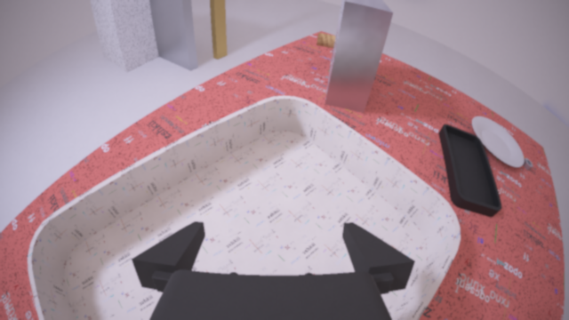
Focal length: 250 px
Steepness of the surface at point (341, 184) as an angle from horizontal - 0 degrees
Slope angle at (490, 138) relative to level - 1 degree
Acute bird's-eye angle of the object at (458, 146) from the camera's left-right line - 72 degrees
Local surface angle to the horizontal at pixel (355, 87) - 90 degrees
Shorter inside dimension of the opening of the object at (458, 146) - 3 inches
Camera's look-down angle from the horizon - 48 degrees
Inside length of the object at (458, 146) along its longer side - 7 inches
